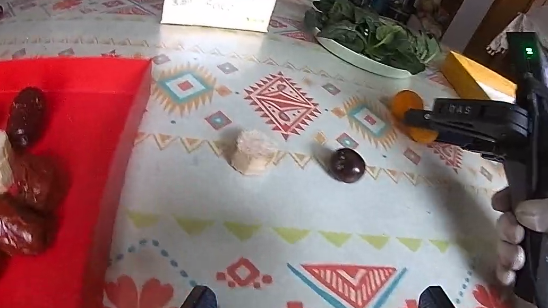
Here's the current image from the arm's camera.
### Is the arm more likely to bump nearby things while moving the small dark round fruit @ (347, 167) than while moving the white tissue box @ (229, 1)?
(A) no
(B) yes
A

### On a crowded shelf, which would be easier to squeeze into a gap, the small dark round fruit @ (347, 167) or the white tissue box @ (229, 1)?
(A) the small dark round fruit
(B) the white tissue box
A

